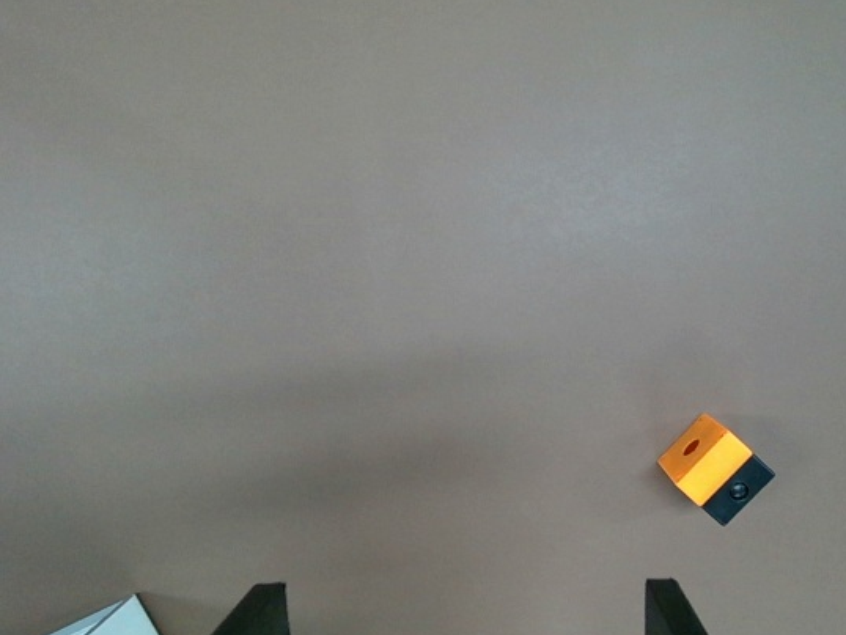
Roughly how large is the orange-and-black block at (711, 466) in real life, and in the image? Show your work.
Real size ~ 8.9 cm
Opposite edges: (681, 437), (749, 502)
Size in pixels = sqrt((749 - 681)**2 + (502 - 437)**2) = 94 px
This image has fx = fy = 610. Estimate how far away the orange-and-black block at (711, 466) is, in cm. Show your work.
Distance = focal length * real size / size in pixels = 610 * 8.9 / 94 = 57.8 cm
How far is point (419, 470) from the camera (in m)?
0.640
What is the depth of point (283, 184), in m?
0.591
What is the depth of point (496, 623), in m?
0.671
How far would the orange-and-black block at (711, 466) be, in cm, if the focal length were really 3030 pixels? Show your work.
Distance = focal length * real size / size in pixels = 3030 * 8.9 / 94 = 286.9 cm
